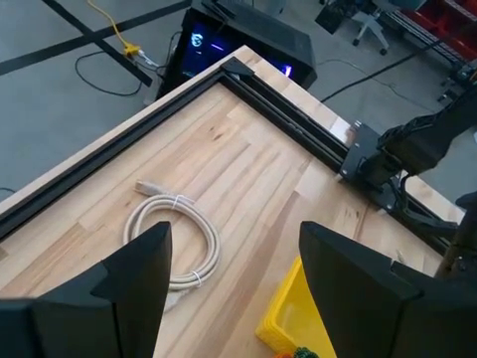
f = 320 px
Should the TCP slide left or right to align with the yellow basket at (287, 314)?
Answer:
The yellow basket at (287, 314) is positioned to the gripper's right.
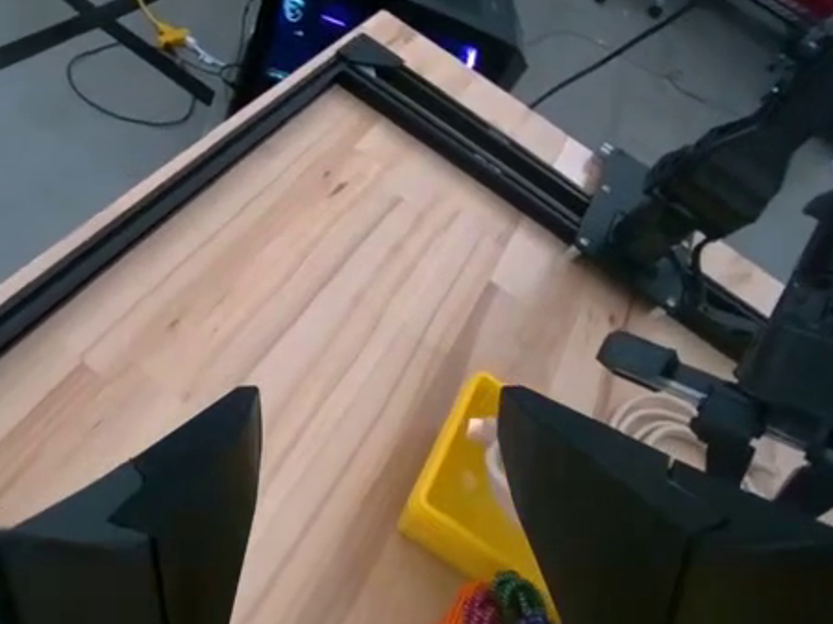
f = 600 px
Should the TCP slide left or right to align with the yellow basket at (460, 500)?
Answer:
The yellow basket at (460, 500) is positioned to the gripper's right.
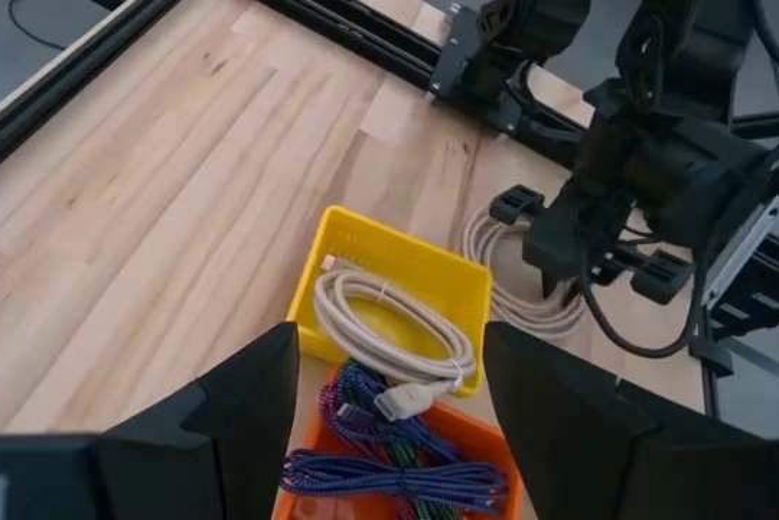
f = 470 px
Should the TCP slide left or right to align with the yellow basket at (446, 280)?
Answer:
The yellow basket at (446, 280) is positioned to the gripper's right.
